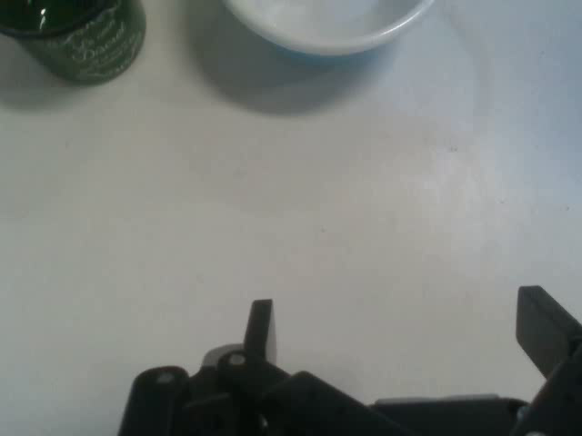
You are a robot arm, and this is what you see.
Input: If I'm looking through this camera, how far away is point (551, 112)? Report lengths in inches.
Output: 14.5in
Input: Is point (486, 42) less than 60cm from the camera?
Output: Yes
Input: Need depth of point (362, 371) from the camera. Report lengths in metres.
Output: 0.341m
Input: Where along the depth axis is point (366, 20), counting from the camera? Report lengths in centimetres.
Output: 36.1cm
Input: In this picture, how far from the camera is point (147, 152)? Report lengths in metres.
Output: 0.363m
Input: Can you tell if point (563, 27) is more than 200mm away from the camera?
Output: Yes
